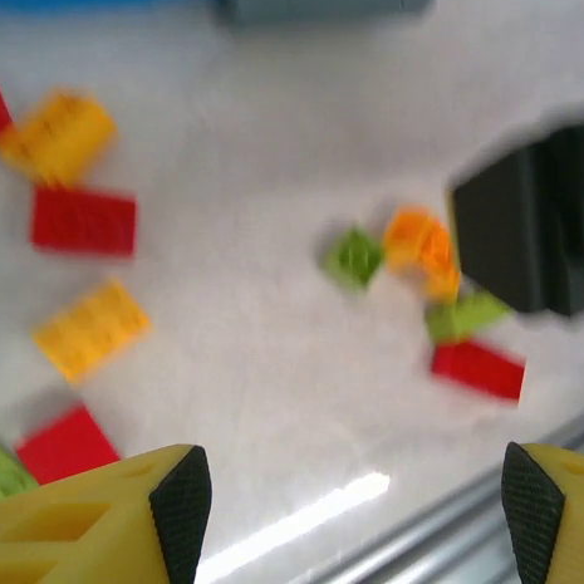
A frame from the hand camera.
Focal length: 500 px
forward gap from fingertips along the gripper's pointing direction to the green square brick located at (452, 323): 21.4 cm
left/right shift for the yellow brick located at (59, 141): Left: 14.4 cm
forward gripper travel left to the yellow brick located at (59, 141): 17.9 cm
the green square brick located at (452, 323) side-to-side offset from the gripper axis: Right: 6.6 cm
